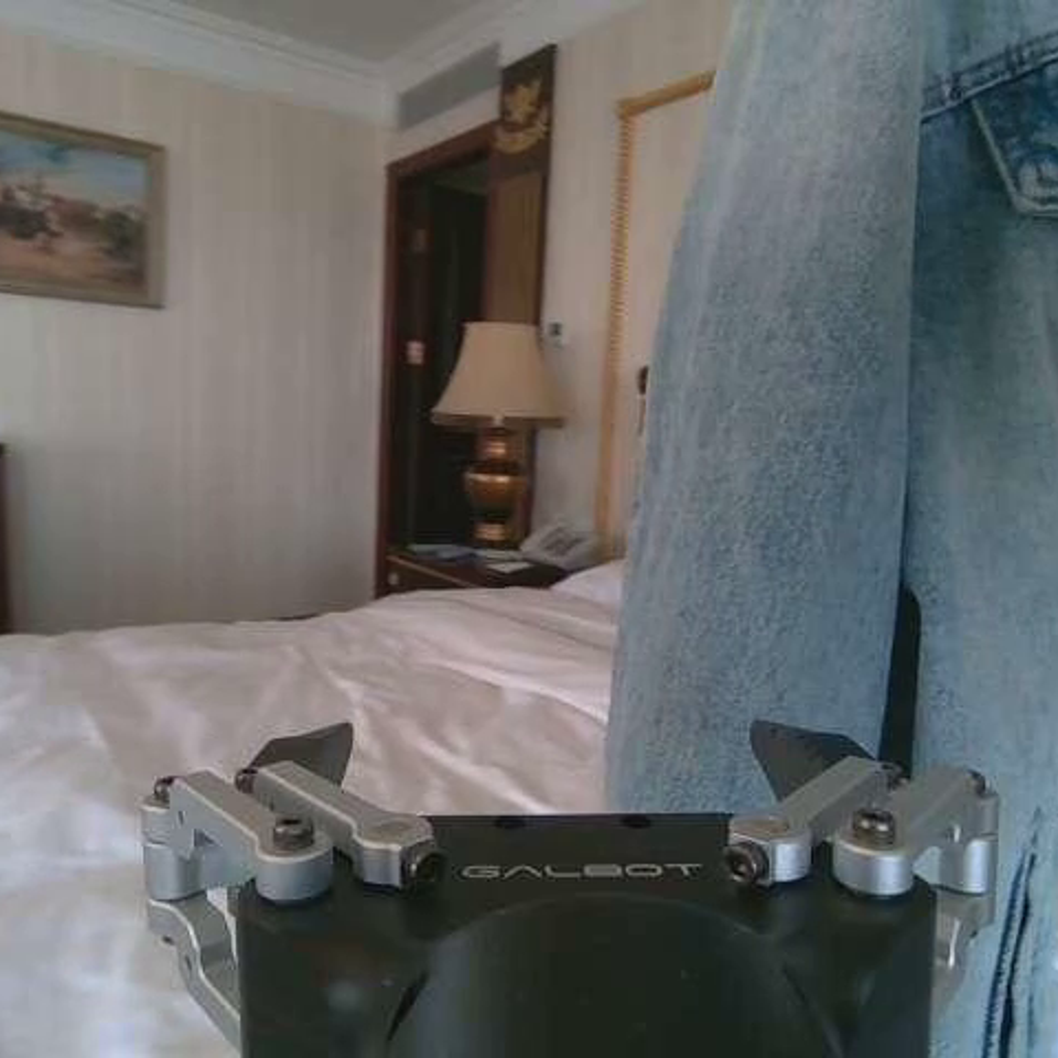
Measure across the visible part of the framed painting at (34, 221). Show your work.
Real size ≈ 59.7 cm
Endpoints: (27, 294), (45, 121)
Size in pixels = √((45 − 27)² + (294 − 121)²) = 174 px
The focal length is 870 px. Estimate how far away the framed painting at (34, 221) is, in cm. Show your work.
Distance = focal length × real size / size in pixels = 870 × 59.7 / 174 = 298.5 cm
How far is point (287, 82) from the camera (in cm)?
346.3
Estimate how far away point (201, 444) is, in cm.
350.1
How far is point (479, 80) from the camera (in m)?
3.166
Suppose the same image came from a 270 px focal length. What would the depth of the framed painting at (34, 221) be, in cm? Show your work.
Distance = focal length × real size / size in pixels = 270 × 59.7 / 174 = 92.6 cm
